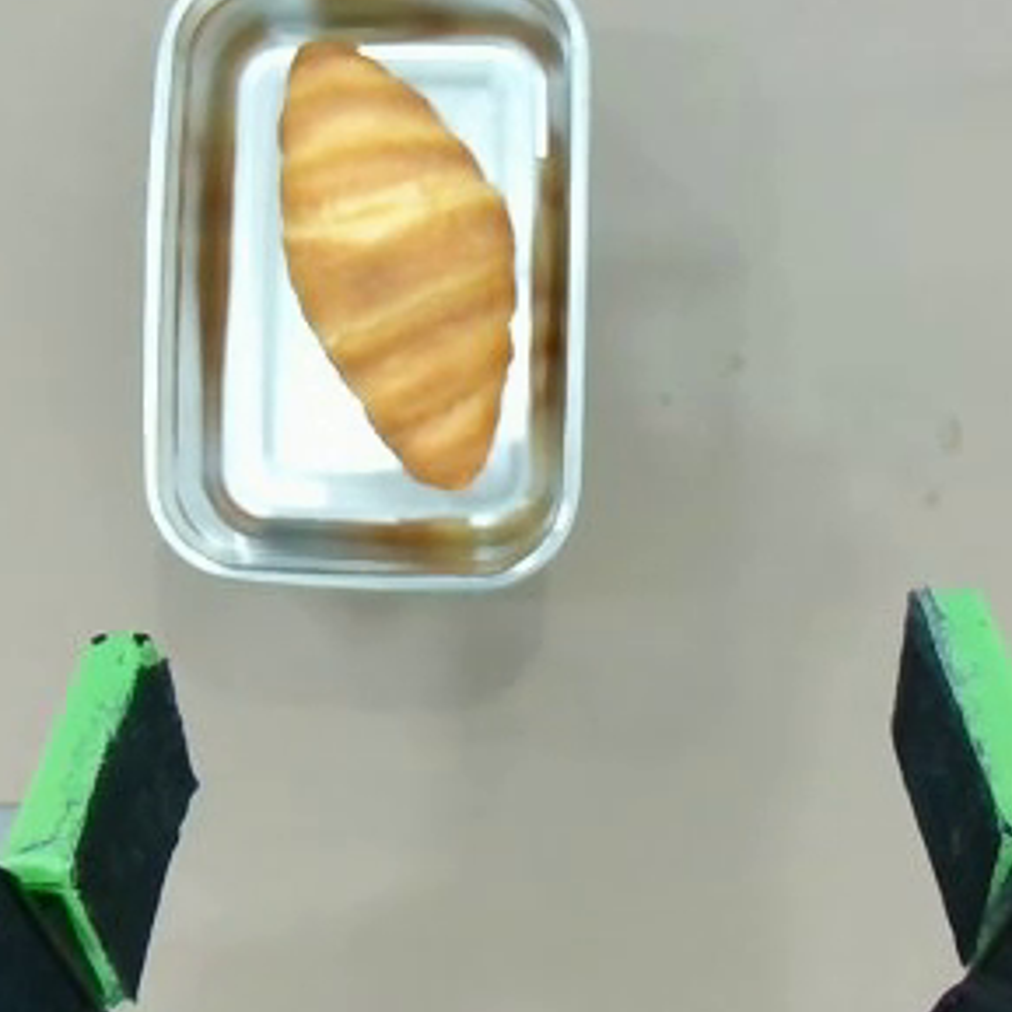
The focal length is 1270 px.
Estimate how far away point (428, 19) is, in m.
0.398
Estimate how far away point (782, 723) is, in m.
0.415
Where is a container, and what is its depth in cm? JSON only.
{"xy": [278, 481], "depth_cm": 41.6}
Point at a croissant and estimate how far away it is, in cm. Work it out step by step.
Location: (393, 218)
Endpoints: (387, 71), (414, 476)
Apparent span = sqrt((414 - 387)**2 + (476 - 71)**2) = 406 px
Physical span ~ 12.6 cm
Distance = focal length * physical span / apparent span = 1270 * 12.6 / 406 = 39.4 cm
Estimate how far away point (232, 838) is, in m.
0.416
